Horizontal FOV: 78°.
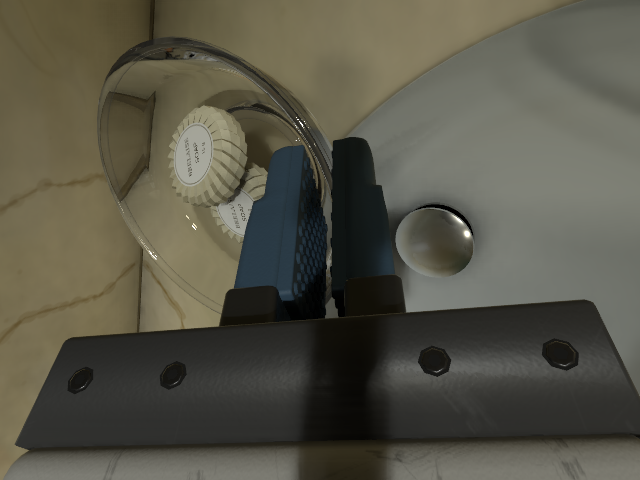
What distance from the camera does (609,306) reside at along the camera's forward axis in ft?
0.978

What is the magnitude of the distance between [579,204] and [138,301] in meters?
0.364

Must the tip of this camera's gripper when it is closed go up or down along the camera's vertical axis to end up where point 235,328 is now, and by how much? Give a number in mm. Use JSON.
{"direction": "down", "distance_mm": 33}

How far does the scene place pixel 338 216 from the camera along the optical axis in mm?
95

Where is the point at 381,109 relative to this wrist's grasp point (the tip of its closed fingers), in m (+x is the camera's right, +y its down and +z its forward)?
(0.031, -0.056, 0.093)

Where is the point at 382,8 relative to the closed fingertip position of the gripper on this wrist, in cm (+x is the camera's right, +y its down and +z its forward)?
(2.3, -8.0, 3.5)

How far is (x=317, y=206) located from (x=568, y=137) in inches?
8.63

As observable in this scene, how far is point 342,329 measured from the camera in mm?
67

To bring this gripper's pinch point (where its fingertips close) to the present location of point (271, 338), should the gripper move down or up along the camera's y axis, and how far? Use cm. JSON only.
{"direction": "down", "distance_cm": 3.4}

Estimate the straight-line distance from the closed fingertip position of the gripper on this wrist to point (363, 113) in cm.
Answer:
7.6

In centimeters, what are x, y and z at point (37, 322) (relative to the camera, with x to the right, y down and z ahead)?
(-18.6, 5.4, 26.3)

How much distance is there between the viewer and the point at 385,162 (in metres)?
0.307

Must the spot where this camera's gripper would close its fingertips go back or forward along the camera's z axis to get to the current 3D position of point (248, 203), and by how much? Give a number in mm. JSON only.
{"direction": "forward", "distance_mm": 30}

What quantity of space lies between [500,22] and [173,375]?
163mm

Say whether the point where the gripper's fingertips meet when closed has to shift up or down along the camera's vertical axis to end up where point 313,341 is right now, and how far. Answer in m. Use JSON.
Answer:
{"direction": "down", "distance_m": 0.034}

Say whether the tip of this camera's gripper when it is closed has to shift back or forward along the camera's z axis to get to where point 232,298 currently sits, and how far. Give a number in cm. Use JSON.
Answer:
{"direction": "back", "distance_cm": 4.8}

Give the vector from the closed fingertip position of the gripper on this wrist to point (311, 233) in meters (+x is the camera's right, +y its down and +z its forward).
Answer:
(-0.005, 0.015, -0.018)

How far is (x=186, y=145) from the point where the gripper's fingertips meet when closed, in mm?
62

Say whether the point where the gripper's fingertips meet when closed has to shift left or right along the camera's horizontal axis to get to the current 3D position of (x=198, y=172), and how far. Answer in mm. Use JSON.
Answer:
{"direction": "left", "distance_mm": 48}

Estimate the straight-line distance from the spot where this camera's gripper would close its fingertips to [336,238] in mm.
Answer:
43
